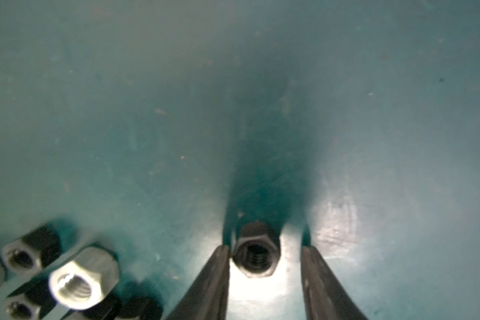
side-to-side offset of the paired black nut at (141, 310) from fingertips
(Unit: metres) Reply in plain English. Centering the tool tip on the paired black nut at (141, 310) calls for a sideways translation of 0.061 m to the left.
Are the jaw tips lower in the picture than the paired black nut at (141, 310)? No.
